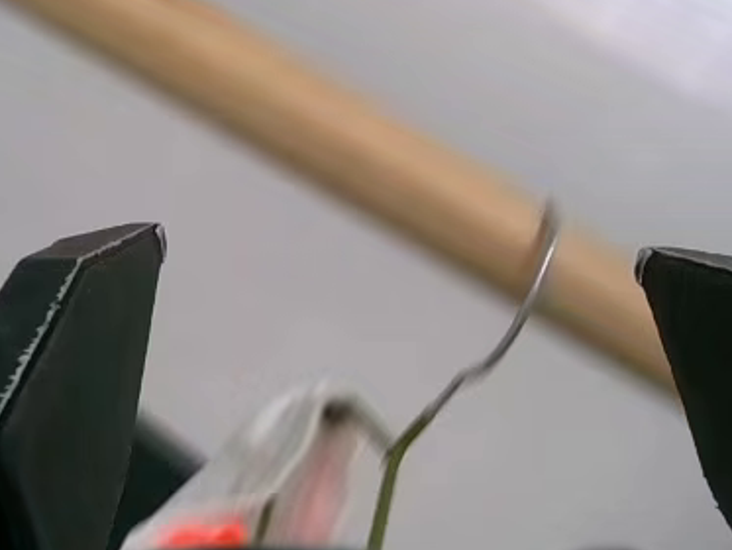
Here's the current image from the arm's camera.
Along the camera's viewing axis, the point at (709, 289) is 91mm out.
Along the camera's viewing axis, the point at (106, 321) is 83mm out.
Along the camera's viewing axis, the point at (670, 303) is 100mm out.
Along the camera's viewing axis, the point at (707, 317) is 92mm out.
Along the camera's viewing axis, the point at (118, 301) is 87mm out.
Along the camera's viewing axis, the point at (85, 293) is 77mm out.
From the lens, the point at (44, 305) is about 72mm away.
